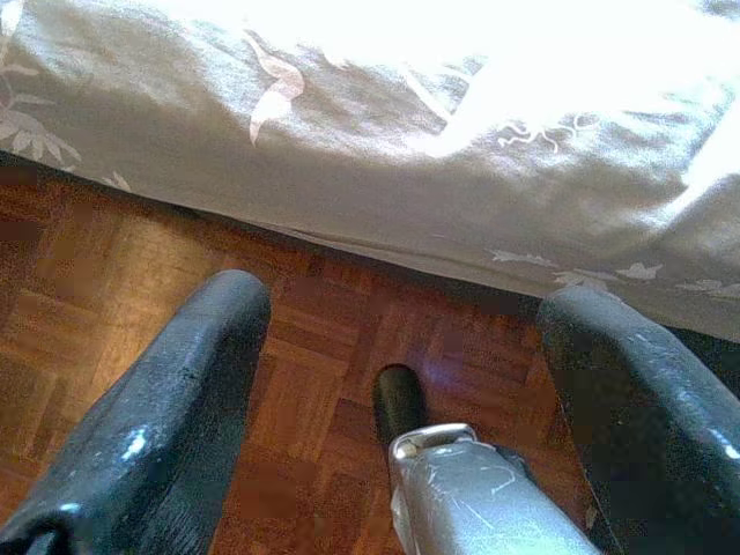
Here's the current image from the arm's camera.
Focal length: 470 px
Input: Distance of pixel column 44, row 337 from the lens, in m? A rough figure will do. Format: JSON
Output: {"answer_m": 0.70}
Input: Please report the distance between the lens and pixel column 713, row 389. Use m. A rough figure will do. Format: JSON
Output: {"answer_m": 0.06}
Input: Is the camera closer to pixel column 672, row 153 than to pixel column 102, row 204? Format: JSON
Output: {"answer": true}
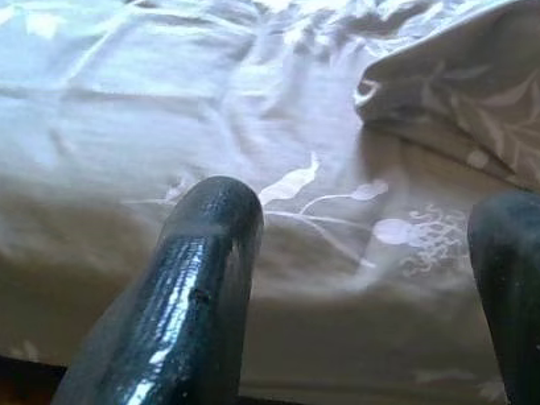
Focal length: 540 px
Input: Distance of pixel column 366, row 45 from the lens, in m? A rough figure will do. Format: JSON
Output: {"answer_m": 0.50}
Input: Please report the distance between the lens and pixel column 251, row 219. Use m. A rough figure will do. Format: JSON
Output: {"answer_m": 0.09}
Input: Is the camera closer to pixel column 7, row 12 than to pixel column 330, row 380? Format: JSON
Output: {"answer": false}
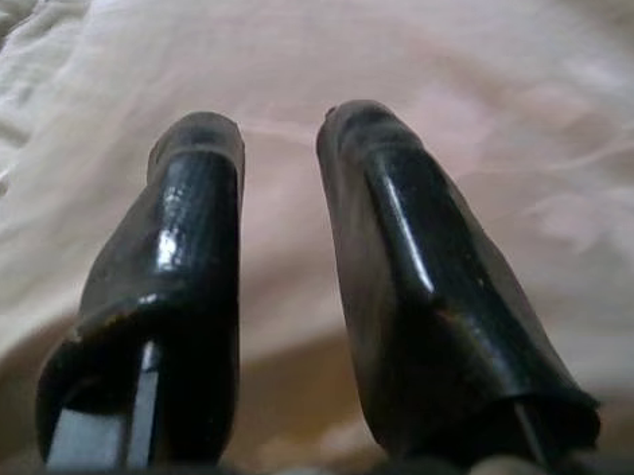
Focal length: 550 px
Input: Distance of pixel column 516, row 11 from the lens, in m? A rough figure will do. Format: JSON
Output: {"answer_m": 0.25}
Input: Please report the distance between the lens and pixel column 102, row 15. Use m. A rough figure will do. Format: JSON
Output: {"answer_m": 0.26}
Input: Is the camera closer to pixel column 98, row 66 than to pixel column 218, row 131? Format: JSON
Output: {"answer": false}
